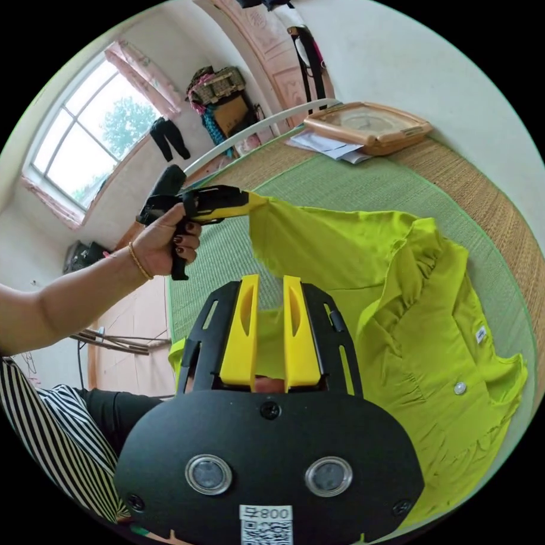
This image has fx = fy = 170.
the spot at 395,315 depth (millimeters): 193
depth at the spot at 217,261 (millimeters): 377
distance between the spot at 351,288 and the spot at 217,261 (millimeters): 291
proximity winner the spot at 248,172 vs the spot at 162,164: spot at 248,172
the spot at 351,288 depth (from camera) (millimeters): 229
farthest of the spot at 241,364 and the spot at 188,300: spot at 188,300
